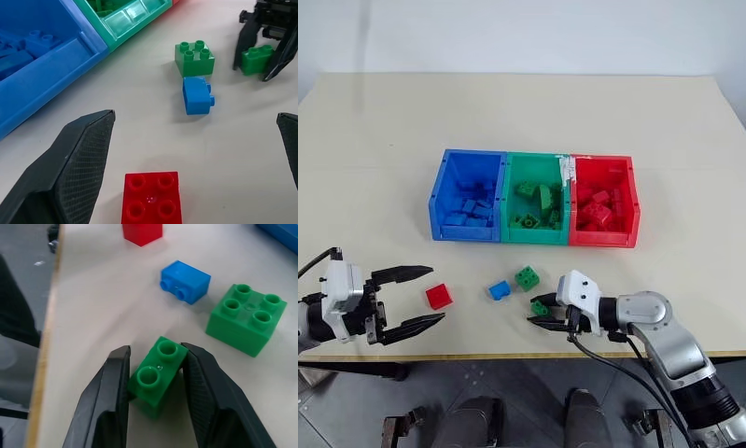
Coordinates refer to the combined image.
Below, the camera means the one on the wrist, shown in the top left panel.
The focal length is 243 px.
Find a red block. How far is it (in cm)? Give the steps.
Position in the image: (152, 205)
Edges: (122, 207), (180, 204)
Span in pixels = √((180 - 122)² + (207 - 204)²) = 58 px
Physical span ≈ 3.1 cm
Depth = focal length · physical span / span in pixels = 243 · 3.1 / 58 = 13.0 cm
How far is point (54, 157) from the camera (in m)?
0.065
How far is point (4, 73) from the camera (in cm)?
20.5
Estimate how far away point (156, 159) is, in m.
0.173
